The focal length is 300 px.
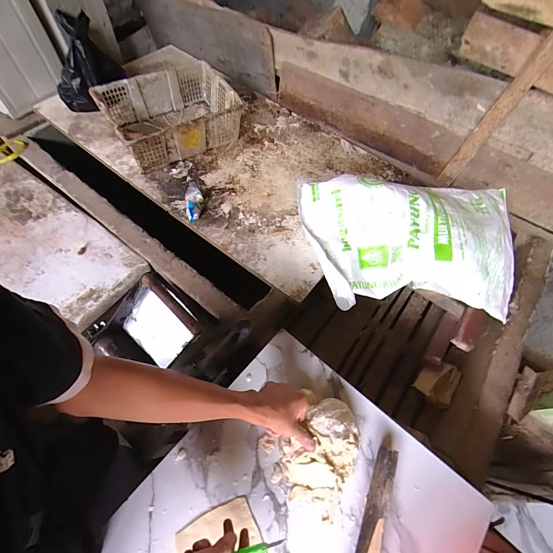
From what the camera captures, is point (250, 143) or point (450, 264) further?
point (250, 143)

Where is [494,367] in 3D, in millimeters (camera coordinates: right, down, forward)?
(638, 265, 878)

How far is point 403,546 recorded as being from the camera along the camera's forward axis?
0.49 meters

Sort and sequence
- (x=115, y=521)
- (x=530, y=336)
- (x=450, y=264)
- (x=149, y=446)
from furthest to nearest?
1. (x=530, y=336)
2. (x=450, y=264)
3. (x=149, y=446)
4. (x=115, y=521)

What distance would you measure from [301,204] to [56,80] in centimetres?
105.1

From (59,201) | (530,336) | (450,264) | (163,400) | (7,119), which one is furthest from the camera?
(530,336)

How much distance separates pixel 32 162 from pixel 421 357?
5.114 feet

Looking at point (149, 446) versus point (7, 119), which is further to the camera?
point (7, 119)

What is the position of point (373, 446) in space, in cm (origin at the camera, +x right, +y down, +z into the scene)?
(18.0, 31.7, 56.1)

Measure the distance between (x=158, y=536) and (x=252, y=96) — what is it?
154.0cm

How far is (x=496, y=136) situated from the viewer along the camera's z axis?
106.3 cm

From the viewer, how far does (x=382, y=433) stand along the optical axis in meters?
0.57

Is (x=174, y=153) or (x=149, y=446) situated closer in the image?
(x=149, y=446)

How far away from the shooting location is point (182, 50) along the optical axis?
1416 mm

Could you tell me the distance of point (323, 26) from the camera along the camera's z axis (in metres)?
1.22

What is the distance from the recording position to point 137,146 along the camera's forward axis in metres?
0.98

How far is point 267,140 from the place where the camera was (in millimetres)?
1239

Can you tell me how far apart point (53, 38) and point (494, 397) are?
5.843 feet

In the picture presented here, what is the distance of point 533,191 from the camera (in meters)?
1.12

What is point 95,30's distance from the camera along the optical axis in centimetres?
120.8

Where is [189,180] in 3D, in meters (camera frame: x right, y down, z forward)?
(-0.316, -0.346, 1.088)

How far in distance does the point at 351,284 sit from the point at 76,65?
1.22 m

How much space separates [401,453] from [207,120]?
3.601 ft
